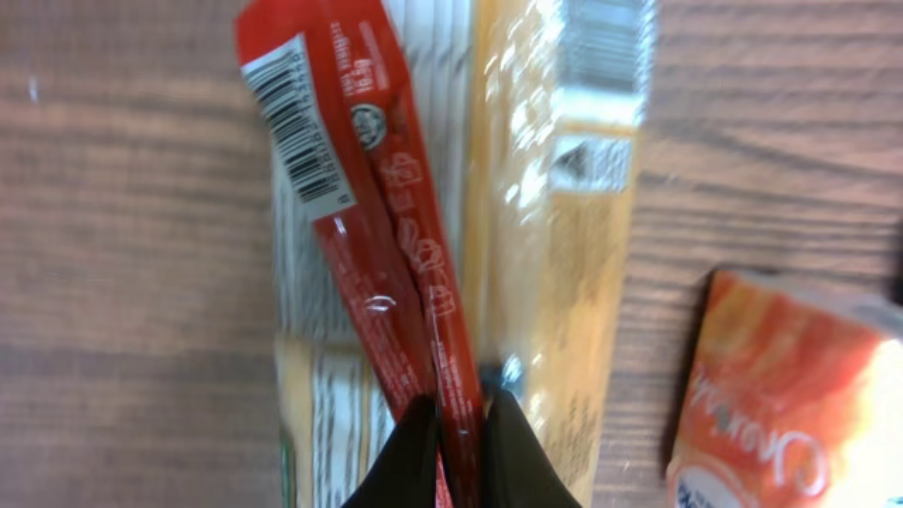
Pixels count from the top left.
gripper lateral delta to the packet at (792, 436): 3 inches to the right
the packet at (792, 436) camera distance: 4 inches
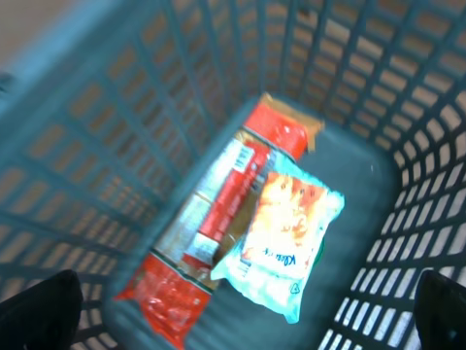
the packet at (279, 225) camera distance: 12 inches
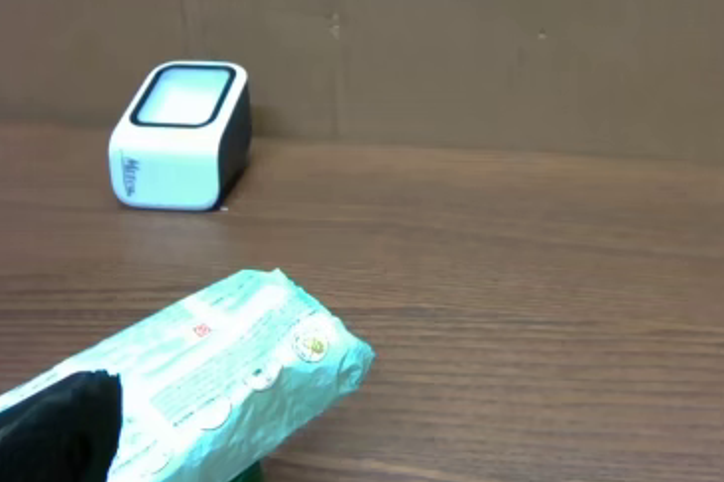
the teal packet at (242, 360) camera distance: 8 inches
